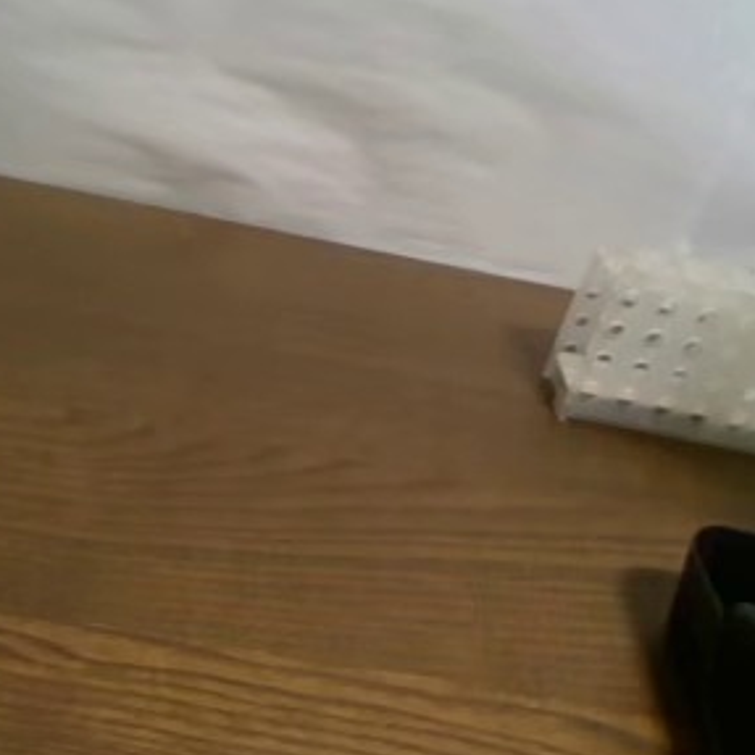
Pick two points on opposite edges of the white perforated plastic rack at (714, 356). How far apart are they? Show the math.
True size: about 9.7 cm
Edges: (719, 445), (753, 277)
Apparent size = sqrt((753 - 719)^2 + (445 - 277)^2) = 171 px
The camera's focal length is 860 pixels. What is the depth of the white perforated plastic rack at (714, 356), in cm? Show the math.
Distance = focal length * true size / apparent size = 860 * 9.7 / 171 = 48.8 cm
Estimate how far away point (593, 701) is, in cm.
31.9
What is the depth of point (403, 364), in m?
0.51
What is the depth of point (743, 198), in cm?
60.9
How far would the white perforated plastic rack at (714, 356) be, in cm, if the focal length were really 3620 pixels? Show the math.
Distance = focal length * true size / apparent size = 3620 * 9.7 / 171 = 205.3 cm
